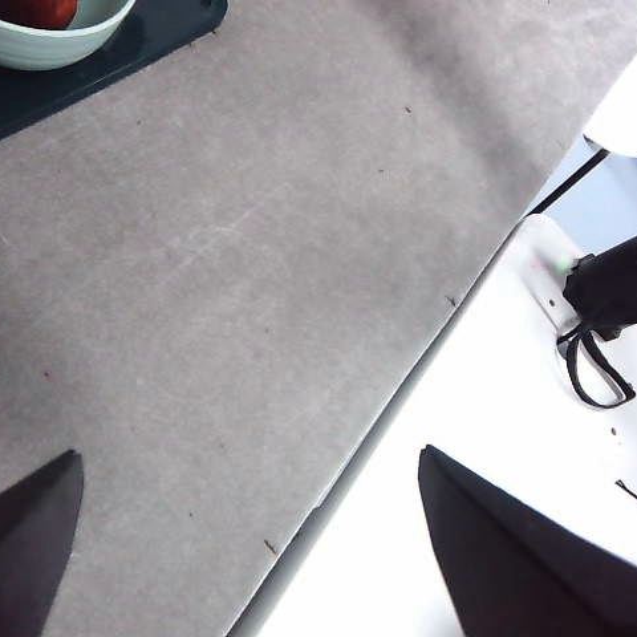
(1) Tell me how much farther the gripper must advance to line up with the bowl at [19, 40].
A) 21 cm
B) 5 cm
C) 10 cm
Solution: A
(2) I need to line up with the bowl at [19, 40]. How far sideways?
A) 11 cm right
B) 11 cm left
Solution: B
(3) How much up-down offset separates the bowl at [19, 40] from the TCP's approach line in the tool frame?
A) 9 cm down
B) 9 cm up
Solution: B
